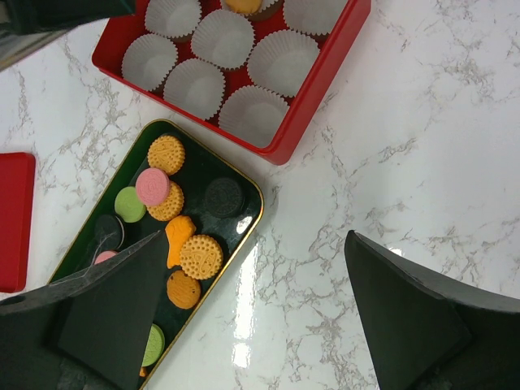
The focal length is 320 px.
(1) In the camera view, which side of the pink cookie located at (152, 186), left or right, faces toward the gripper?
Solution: right
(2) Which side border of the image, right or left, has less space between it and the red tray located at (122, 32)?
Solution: left
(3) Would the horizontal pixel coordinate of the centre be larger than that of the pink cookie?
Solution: yes
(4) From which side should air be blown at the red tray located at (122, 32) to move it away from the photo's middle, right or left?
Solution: right
